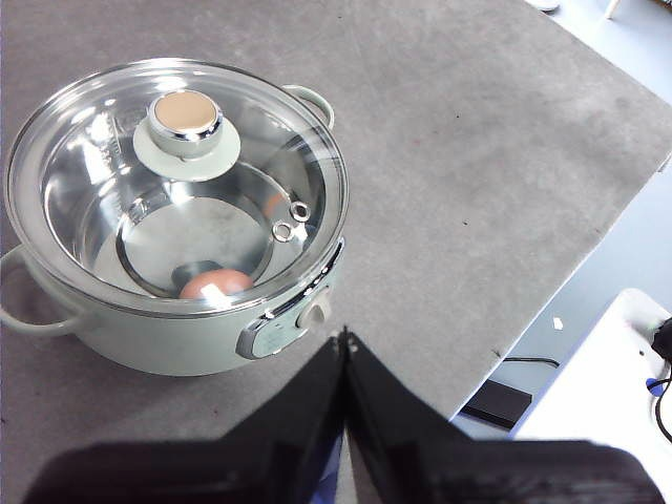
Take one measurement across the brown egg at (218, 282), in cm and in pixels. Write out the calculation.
Physical span ≈ 5.4 cm
Edges: (182, 288), (250, 277)
Span in the image = √((250 − 182)² + (288 − 277)²) = 69 px
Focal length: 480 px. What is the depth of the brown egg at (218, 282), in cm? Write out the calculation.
Depth = focal length × physical span / span in the image = 480 × 5.4 / 69 = 37.6 cm
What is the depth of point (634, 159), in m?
0.70
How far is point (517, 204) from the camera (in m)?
0.60
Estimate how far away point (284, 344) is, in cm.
38.1
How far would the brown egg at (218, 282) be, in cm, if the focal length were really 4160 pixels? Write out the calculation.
Depth = focal length × physical span / span in the image = 4160 × 5.4 / 69 = 325.6 cm
